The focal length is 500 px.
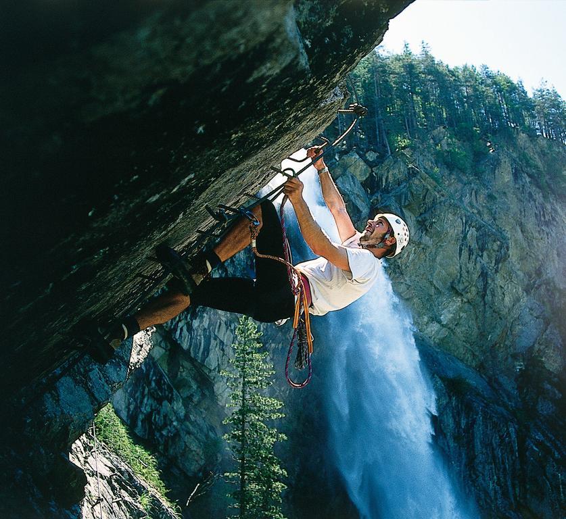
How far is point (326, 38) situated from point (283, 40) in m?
0.51

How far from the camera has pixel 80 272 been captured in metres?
3.35

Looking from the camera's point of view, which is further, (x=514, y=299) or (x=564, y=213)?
(x=564, y=213)

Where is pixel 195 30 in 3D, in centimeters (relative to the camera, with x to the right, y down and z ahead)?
(-41, -106, 232)

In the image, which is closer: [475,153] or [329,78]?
[329,78]

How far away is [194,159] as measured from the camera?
3125 millimetres

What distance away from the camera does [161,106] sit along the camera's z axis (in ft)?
8.12

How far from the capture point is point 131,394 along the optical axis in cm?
1972

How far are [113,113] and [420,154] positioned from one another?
132 ft

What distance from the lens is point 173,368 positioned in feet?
70.9

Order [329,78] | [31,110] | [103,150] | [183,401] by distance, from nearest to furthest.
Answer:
[31,110]
[103,150]
[329,78]
[183,401]

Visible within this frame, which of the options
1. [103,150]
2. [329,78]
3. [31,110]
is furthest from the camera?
[329,78]

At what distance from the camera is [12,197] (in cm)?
226

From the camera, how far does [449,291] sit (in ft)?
108

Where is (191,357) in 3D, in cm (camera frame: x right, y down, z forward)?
(-403, 428, 2191)

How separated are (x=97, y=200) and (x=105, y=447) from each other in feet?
31.1

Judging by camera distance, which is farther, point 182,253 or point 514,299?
point 514,299

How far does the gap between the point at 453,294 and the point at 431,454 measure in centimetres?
1144

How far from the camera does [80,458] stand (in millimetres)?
7145

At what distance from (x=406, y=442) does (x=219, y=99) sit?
82.6 feet

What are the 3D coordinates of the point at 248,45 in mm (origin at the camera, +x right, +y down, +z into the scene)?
(-177, -1098, 2562)

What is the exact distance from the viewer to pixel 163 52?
7.43ft

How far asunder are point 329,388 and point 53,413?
21167 mm
